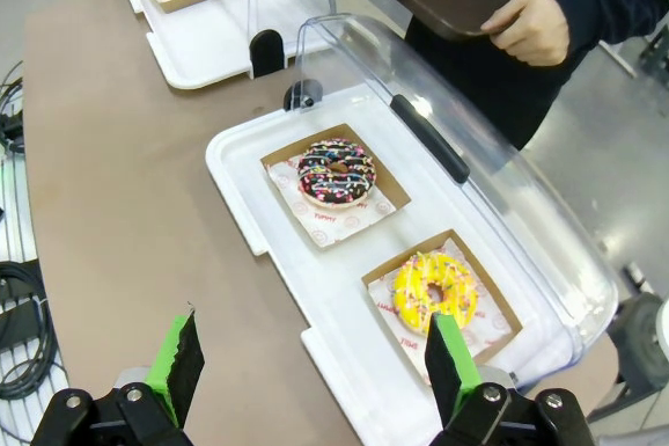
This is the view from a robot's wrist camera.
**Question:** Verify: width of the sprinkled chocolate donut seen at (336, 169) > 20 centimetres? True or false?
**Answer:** false

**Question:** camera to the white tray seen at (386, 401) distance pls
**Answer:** 38.6 centimetres

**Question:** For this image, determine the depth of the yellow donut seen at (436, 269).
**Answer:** 43.1 centimetres

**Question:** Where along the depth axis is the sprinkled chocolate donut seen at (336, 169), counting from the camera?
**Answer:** 49.3 centimetres

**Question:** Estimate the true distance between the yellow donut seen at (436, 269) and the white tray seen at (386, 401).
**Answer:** 14.9 centimetres

